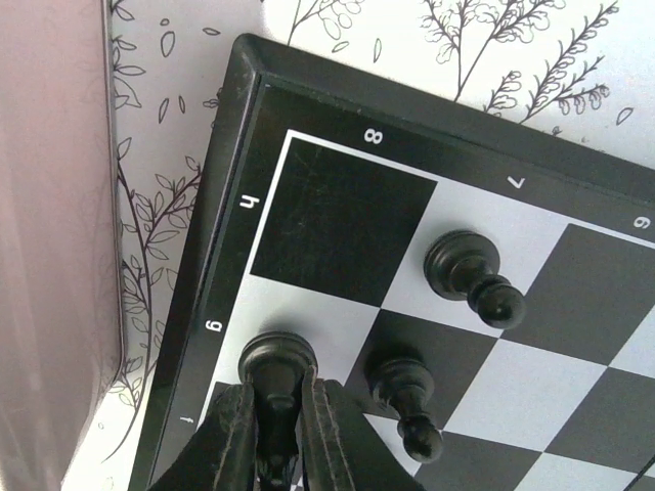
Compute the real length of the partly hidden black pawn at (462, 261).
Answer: Approx. 2.3 centimetres
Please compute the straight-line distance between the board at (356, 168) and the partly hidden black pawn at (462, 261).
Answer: Approx. 2.9 centimetres
